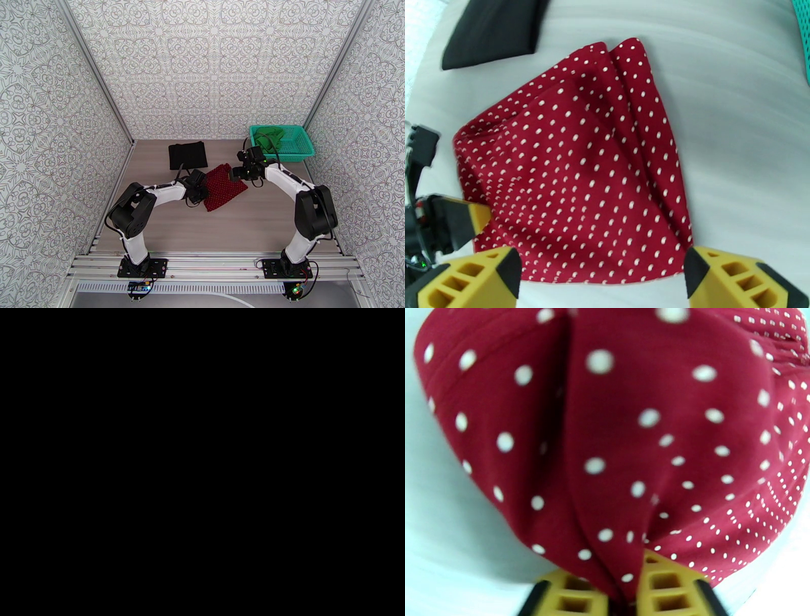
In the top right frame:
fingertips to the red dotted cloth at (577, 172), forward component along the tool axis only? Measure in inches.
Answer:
3.8 in
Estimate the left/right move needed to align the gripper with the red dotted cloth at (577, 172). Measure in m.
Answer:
0.026 m left
